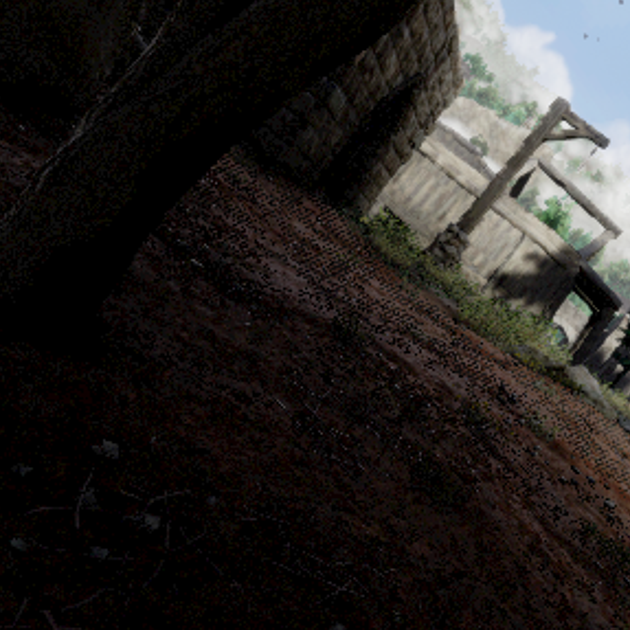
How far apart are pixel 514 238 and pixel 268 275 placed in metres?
22.8

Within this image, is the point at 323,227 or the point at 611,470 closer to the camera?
the point at 611,470

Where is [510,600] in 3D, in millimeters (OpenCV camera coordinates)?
(1079, 1574, 3604)

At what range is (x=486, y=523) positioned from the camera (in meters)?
4.31

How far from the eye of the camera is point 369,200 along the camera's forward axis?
18147 mm

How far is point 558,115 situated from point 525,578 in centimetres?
1399

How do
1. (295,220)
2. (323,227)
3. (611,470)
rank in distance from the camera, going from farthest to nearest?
(323,227)
(295,220)
(611,470)

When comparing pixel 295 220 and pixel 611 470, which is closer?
pixel 611 470

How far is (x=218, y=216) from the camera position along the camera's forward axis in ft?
26.7

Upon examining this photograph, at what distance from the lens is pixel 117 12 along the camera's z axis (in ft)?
25.6

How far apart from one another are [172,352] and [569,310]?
189ft

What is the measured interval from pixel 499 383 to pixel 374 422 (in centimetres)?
450

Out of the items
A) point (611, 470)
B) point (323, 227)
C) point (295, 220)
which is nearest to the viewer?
point (611, 470)

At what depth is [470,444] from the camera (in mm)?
5496

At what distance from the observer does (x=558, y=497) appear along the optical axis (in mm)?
5891

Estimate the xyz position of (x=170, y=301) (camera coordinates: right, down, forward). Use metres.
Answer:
(-0.95, -0.06, 4.94)

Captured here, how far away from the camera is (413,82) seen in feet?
50.1

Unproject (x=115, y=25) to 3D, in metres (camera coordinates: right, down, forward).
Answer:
(-1.92, -2.80, 7.89)

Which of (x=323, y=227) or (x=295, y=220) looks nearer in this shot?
(x=295, y=220)

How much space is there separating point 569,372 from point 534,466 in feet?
21.3

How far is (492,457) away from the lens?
5.58 metres

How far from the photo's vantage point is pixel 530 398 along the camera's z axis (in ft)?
29.6

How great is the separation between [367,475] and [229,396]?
890 millimetres
